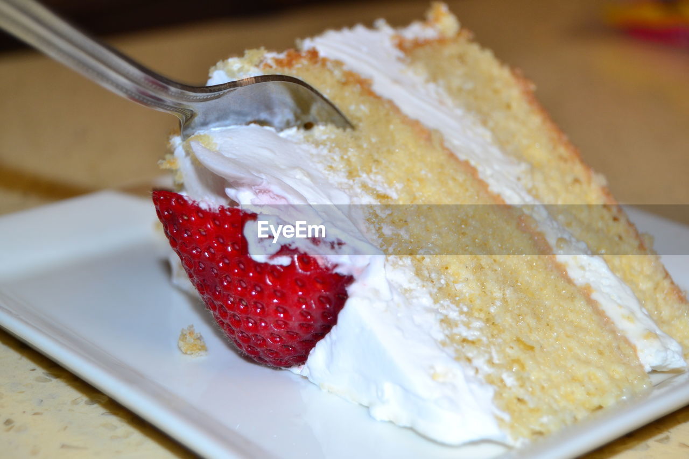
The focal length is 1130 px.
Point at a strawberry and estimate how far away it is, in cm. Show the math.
Pixel: (252, 284)
Edge pixels: (153, 199), (320, 338)
Apparent span = sqrt((320 - 153)**2 + (338 - 199)**2) = 217 px
Real span ~ 3.5 cm
Depth = focal length * real span / apparent span = 1130 * 3.5 / 217 = 18.2 cm
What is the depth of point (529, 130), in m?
0.243
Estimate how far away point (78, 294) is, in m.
0.213
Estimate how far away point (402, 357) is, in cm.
17.2
